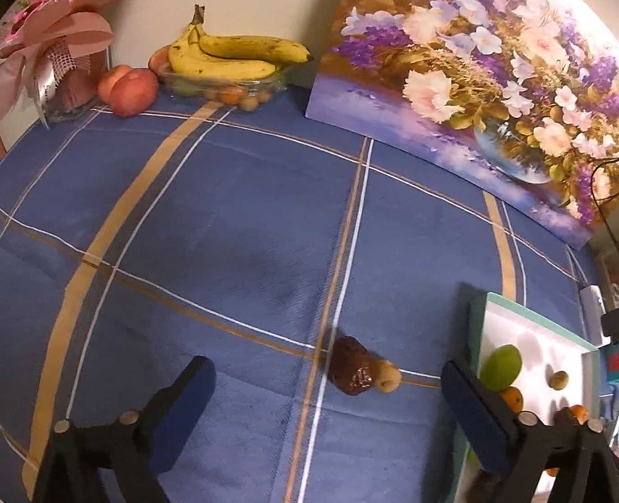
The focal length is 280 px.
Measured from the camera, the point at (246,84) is 0.315 meters away.
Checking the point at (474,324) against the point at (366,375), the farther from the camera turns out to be the point at (474,324).
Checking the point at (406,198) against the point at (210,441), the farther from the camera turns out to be the point at (406,198).
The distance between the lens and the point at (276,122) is 0.344 meters.
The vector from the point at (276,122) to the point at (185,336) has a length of 0.286 meters.
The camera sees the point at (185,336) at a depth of 0.193 meters.
